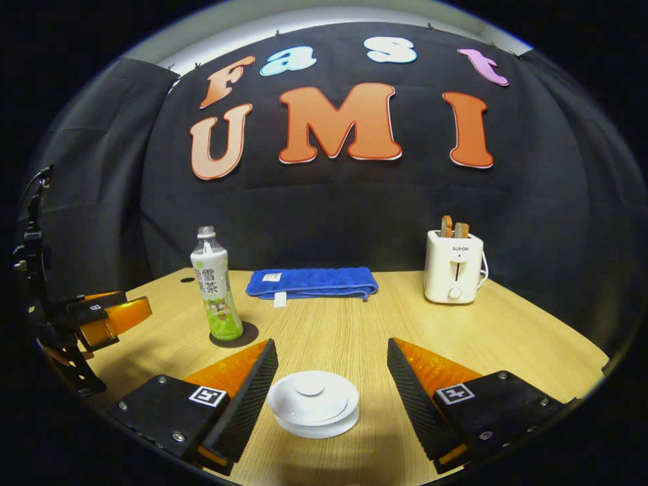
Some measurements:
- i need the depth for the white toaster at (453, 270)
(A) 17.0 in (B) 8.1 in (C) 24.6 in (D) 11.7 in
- (A)
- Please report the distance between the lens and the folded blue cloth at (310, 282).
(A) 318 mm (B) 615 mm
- (B)
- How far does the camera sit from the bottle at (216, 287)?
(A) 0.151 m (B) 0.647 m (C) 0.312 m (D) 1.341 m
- (C)
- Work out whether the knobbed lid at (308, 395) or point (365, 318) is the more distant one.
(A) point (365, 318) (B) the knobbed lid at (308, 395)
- (A)
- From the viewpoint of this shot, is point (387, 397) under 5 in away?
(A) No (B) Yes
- (A)
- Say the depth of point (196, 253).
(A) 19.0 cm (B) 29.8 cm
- (B)
